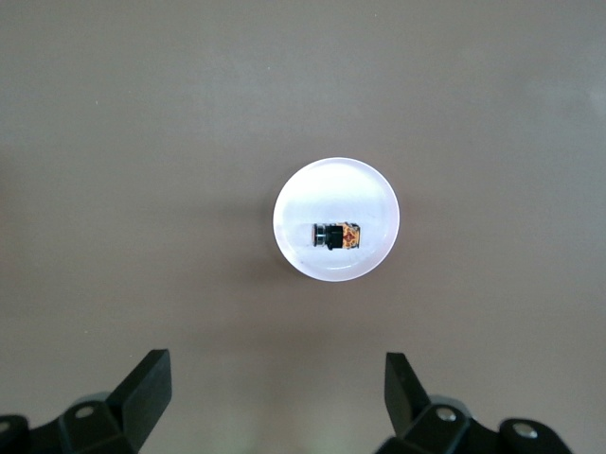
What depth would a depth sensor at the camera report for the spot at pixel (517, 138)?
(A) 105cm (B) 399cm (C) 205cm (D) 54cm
D
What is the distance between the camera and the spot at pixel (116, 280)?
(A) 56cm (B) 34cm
A
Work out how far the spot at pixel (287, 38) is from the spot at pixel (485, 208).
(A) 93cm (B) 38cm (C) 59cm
B
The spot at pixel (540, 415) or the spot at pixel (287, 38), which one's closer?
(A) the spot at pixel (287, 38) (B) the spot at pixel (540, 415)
A
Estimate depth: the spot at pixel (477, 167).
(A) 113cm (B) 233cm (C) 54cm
C
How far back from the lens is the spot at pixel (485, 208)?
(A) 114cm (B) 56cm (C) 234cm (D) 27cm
B
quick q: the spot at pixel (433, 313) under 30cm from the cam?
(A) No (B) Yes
A
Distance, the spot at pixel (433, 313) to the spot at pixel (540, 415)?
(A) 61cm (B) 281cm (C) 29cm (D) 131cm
C
